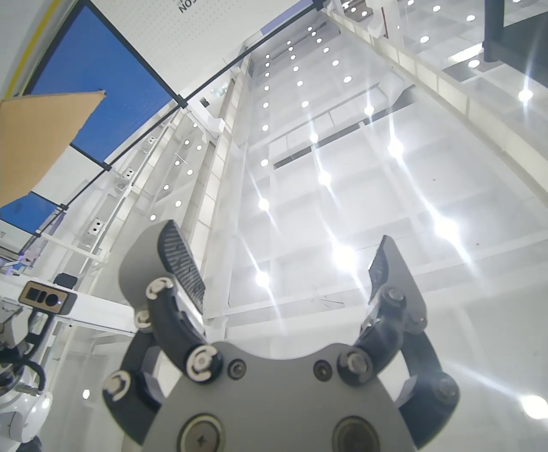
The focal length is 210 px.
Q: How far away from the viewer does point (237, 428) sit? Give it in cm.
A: It's 4.9cm away.
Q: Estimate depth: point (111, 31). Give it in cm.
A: Somewhere near 155.8cm.
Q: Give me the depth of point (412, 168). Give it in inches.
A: Approximately 147.6in.
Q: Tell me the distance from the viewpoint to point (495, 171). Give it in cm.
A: Maybe 299.1cm.
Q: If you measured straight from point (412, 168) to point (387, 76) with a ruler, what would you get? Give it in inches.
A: Roughly 107.5in.
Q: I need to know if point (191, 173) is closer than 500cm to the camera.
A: No.
